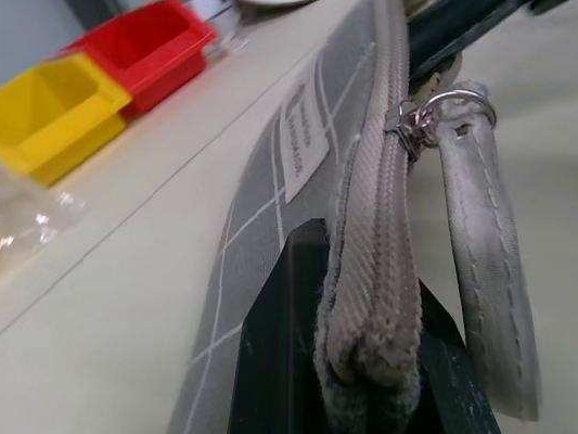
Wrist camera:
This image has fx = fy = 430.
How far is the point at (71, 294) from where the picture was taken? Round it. 24 centimetres.
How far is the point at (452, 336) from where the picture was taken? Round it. 6 centimetres.
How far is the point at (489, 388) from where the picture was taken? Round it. 7 centimetres.
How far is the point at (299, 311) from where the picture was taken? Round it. 7 centimetres.
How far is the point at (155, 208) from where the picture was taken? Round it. 28 centimetres.
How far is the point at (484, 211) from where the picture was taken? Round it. 7 centimetres.
